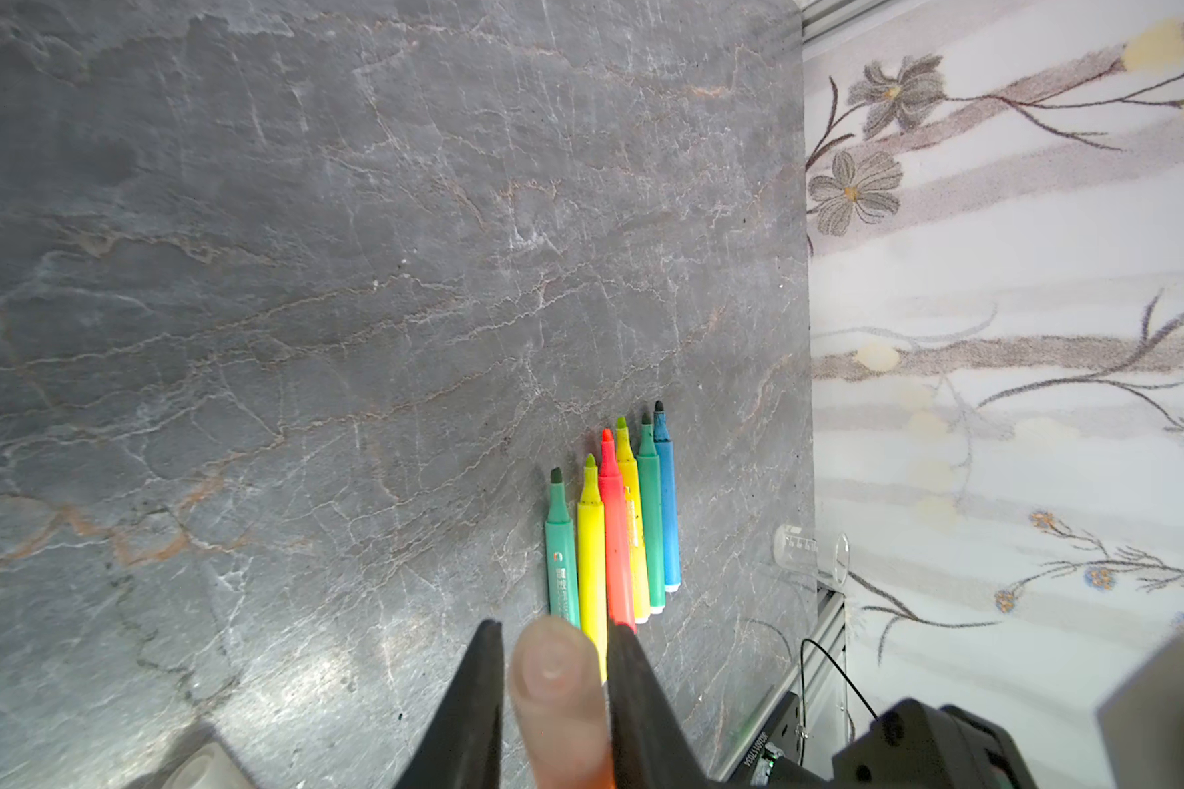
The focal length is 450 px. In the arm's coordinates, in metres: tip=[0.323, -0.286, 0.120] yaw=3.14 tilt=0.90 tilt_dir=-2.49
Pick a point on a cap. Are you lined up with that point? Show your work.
Cap: at (554, 690)
Going straight down, the gripper lands at: (349, 538)
Gap right in the picture ≈ -0.013 m, ignoring height (the point only appears right of the landing spot because of the viewpoint)
Gap up in the picture ≈ 0.002 m
Picture right, in the arm's axes = (cos(yaw), sin(yaw)) = (cos(3.14), sin(3.14)) = (-1.000, 0.002)
Picture up, in the arm's axes = (-sin(yaw), cos(yaw)) = (-0.002, -1.000)
Move = gap right * picture right + gap up * picture up = -0.013 * (-1.000, 0.002) + 0.002 * (-0.002, -1.000) = (0.013, -0.002) m
New position = tip + move = (0.323, -0.286) + (0.013, -0.002) = (0.336, -0.288) m
Distance to move = sqrt(0.013^2 + (-0.002)^2) = 0.013 m
Lined up (within 0.02 m)? 0.013 < 0.02, so yes
